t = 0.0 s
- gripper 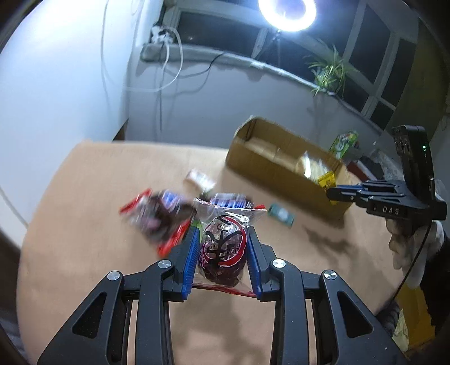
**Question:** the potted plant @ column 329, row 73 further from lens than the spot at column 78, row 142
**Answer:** yes

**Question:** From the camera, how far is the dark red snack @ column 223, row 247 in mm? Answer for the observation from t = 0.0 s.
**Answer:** 95

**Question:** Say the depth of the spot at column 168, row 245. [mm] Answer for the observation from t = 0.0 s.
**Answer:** 177

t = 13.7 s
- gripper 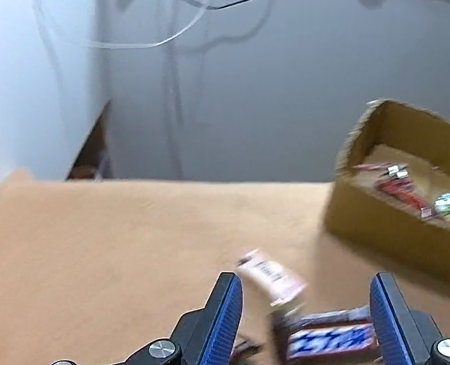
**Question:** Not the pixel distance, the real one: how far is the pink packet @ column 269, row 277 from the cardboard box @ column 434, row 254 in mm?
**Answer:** 127

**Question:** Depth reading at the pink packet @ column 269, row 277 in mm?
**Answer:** 236

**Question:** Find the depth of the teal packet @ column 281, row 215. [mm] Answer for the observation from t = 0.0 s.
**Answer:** 266

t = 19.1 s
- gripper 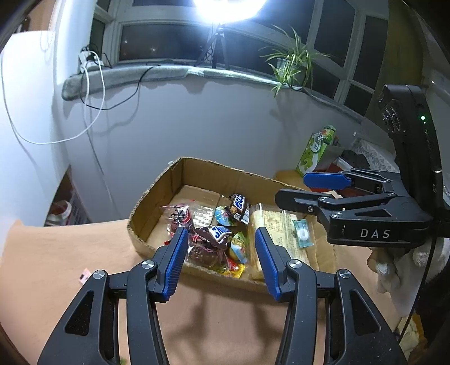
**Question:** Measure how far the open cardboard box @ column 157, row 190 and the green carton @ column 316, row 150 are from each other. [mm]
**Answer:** 814

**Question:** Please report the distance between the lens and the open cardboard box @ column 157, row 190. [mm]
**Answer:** 234

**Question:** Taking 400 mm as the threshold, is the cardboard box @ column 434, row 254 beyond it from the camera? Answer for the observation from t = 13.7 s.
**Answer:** no

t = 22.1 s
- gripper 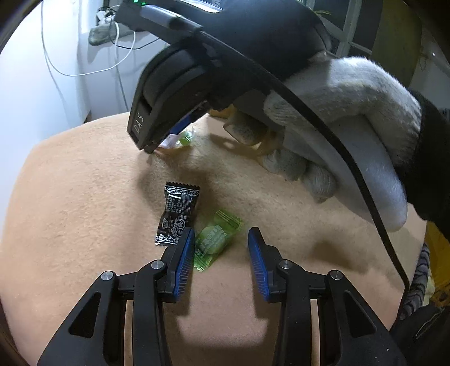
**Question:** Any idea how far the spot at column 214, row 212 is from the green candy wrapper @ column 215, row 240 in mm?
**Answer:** 28

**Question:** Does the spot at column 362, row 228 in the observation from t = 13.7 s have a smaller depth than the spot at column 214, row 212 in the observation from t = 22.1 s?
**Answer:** no

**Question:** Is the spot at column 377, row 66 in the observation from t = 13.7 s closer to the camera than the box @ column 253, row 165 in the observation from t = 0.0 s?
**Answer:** no

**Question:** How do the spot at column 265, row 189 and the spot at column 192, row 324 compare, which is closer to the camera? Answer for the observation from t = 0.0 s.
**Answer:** spot at column 192, row 324

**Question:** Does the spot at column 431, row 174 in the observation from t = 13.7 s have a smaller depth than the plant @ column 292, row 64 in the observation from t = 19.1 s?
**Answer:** yes

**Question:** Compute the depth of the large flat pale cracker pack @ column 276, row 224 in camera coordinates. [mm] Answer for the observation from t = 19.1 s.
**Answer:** 227

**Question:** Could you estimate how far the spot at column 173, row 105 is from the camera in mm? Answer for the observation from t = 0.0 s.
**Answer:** 639

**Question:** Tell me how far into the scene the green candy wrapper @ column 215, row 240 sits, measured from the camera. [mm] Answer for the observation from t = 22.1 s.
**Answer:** 122

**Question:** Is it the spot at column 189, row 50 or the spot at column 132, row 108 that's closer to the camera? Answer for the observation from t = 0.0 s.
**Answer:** spot at column 189, row 50

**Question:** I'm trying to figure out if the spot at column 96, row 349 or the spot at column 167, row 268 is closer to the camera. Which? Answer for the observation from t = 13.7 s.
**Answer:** spot at column 96, row 349

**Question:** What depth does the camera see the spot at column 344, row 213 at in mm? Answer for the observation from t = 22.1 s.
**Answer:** 164

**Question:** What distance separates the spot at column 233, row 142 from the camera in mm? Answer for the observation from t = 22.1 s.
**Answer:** 208

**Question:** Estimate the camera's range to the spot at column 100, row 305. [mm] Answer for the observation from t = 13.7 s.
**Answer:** 229

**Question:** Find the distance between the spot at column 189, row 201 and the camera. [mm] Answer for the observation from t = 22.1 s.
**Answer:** 137

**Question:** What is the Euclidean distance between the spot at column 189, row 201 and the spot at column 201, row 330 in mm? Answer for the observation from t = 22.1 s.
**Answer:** 100

